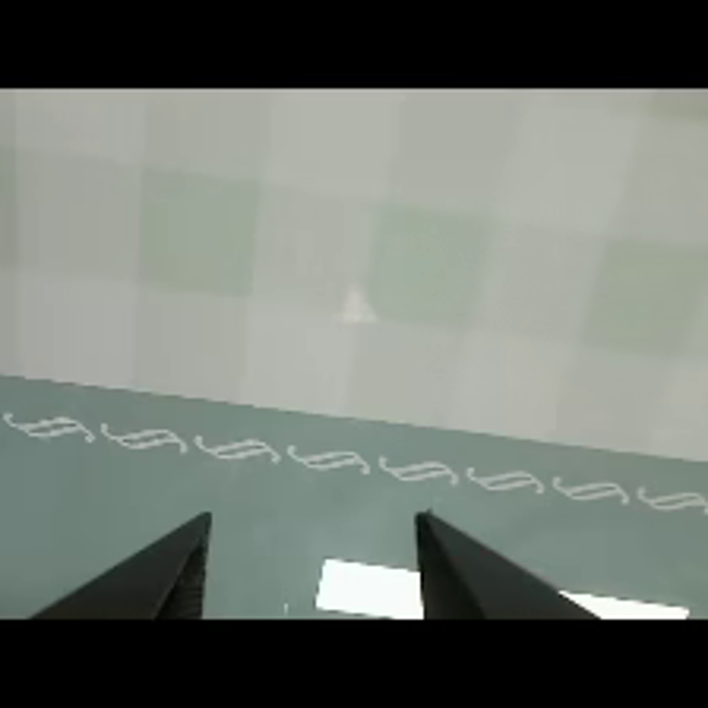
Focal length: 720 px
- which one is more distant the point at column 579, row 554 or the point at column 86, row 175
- The point at column 579, row 554.
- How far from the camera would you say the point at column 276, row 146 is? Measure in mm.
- Approx. 241 millimeters.
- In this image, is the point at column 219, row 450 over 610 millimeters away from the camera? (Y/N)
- N.
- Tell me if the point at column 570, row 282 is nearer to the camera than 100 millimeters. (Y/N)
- N.
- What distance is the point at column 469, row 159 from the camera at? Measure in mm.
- Approx. 245 millimeters.
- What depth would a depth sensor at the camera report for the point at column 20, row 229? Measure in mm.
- Approx. 249 millimeters.
